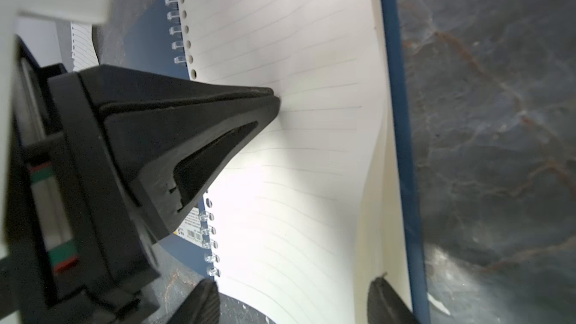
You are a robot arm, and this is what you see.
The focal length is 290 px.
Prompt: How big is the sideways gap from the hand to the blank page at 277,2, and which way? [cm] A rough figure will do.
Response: Left by 1cm

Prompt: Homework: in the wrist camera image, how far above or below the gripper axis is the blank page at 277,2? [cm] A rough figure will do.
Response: Up by 8cm

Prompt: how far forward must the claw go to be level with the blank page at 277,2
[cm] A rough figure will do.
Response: 9cm

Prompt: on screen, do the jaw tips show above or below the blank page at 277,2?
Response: Below

